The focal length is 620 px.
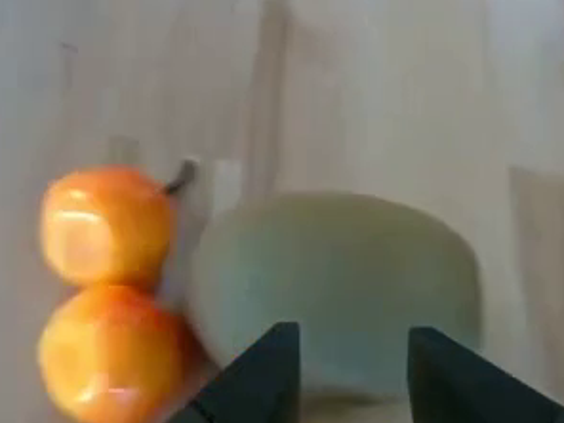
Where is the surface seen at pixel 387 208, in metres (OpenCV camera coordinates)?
(0.026, -0.001, 0.152)

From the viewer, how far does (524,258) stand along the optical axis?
0.665 feet

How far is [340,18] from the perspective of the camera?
0.739 feet

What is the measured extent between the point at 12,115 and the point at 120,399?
0.296ft

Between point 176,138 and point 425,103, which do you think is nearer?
point 176,138

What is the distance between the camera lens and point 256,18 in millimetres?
214

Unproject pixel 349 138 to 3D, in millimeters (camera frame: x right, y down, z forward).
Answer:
(22, -24, 204)

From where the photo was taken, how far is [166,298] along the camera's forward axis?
6.45 inches

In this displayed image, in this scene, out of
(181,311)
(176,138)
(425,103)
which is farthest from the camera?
(425,103)

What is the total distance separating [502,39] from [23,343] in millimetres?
203

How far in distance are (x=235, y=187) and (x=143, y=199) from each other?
41 mm

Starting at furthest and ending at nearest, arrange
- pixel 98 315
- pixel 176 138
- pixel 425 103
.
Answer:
pixel 425 103 > pixel 176 138 > pixel 98 315

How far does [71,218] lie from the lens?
142 millimetres

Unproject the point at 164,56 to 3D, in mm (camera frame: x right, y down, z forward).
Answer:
(-36, -48, 197)

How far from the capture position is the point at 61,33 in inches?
7.50

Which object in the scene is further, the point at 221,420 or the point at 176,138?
the point at 176,138

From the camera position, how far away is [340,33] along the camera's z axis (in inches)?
8.75

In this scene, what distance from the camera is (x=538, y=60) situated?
24.6 centimetres

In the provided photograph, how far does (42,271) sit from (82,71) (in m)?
0.063

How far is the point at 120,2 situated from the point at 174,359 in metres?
0.120

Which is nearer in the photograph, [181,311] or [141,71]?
[181,311]

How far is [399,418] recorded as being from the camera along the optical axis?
0.167 m

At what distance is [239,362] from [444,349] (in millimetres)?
31
